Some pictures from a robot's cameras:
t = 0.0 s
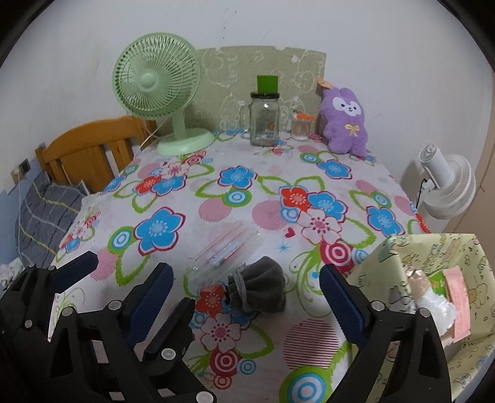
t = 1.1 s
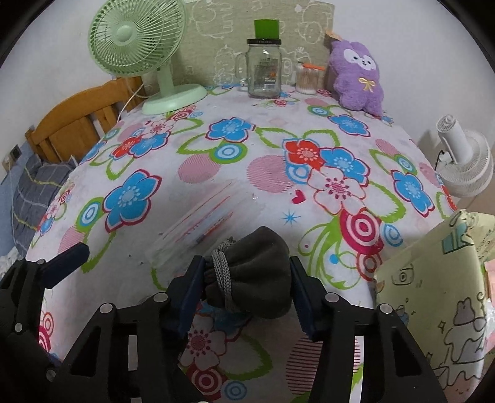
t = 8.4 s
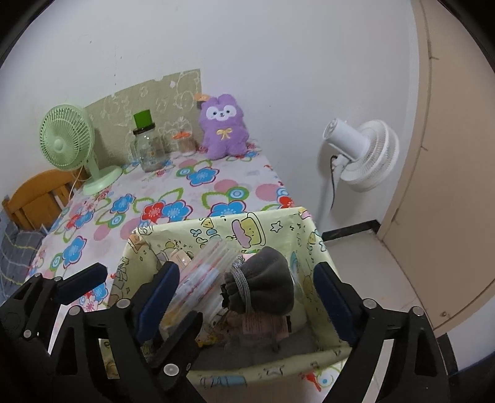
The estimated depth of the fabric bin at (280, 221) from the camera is 19.9 cm.
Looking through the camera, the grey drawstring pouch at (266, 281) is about 13.5 cm away.
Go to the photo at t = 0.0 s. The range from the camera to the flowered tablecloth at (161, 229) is 26.5 cm.
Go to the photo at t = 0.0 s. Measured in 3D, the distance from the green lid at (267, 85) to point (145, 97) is 27.6 cm.
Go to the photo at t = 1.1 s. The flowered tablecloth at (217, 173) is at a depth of 21.1 cm.
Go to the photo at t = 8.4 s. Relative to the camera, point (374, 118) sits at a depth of 65.2 cm.
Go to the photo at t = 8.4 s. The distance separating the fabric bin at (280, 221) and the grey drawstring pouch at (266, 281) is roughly 7.8 cm.
